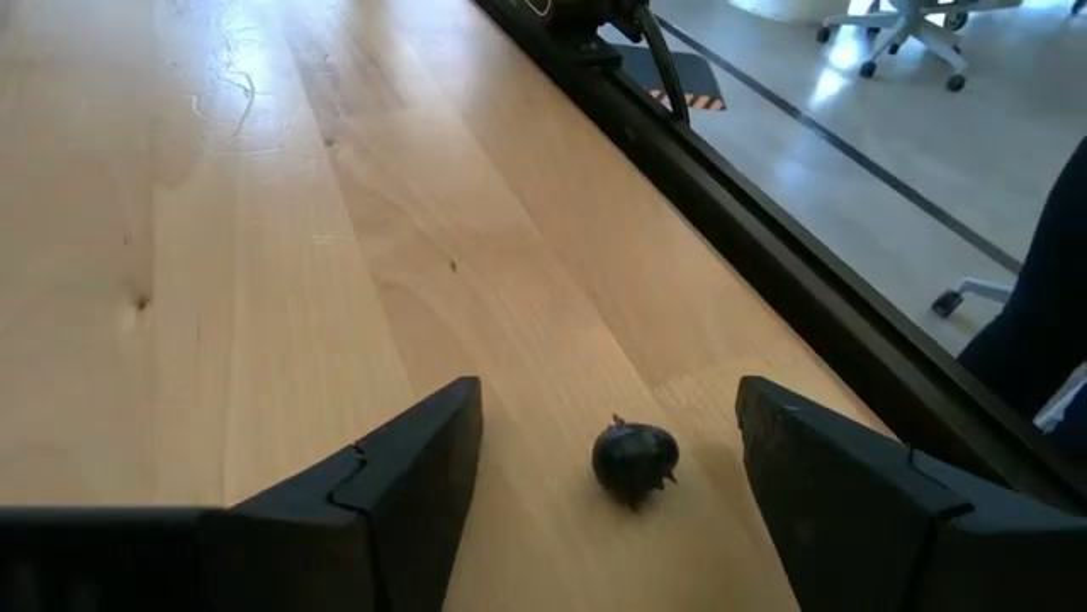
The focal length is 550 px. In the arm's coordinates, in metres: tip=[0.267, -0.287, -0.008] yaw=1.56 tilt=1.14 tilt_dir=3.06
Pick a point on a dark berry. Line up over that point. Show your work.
Dark berry: at (636, 461)
Spot straight below the gripper: (595, 421)
Gap right in the picture ≈ 0.005 m
Gap up in the picture ≈ -0.014 m
Picture right, in the arm's axes = (cos(yaw), sin(yaw)) = (cos(1.56), sin(1.56)) = (0.011, 1.000)
Picture up, in the arm's axes = (-sin(yaw), cos(yaw)) = (-1.000, 0.011)
Move = gap right × picture right + gap up × picture up = 0.005 × (0.011, 1.000) + (-0.014) × (-1.000, 0.011) = (0.014, 0.005) m
Target = tip + move = (0.267, -0.287) + (0.014, 0.005) = (0.281, -0.282) m
Length of the move = √(0.014² + 0.005²) = 0.015 m
Lined up before the move (within 0.02 m)? 0.015 < 0.02, so yes
